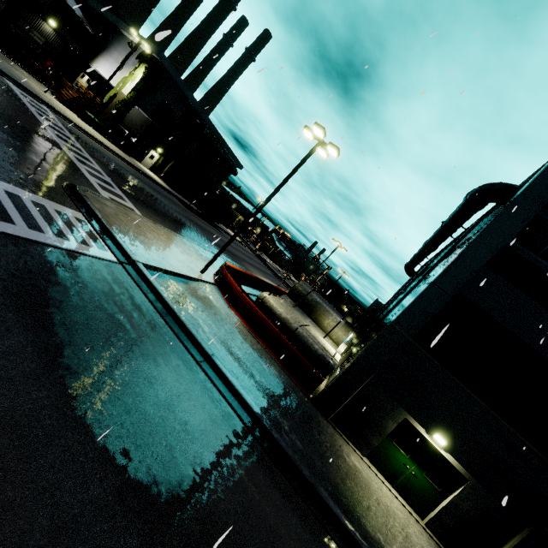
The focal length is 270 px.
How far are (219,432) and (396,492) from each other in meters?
9.58

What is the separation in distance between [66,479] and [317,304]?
717 inches

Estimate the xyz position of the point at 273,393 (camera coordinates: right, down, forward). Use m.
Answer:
(-0.02, 4.74, 10.87)

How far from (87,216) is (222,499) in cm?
1051

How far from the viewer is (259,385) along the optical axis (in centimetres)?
1062

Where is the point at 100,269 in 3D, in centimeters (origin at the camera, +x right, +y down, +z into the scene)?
(-529, -14, 836)

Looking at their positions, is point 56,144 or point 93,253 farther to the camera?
point 56,144

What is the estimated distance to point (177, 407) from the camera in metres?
6.15

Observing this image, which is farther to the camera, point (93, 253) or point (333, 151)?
point (333, 151)

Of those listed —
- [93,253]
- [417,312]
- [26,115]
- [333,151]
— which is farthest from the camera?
[26,115]

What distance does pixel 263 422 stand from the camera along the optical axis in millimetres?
7750

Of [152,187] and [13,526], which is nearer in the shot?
[13,526]

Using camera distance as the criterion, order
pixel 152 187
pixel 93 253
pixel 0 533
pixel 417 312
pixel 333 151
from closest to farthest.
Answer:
pixel 0 533
pixel 93 253
pixel 417 312
pixel 333 151
pixel 152 187

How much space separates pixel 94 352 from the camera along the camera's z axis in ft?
18.5

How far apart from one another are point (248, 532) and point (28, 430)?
13.3 ft

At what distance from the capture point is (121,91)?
2966cm

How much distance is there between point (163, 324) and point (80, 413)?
13.7 feet

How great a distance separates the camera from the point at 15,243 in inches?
255

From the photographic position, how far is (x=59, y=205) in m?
9.68

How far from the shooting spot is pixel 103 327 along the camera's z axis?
252 inches

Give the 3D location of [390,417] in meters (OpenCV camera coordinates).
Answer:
(4.99, 6.12, 11.70)

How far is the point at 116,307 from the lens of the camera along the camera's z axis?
7418mm

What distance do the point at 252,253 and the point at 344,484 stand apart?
5223 cm
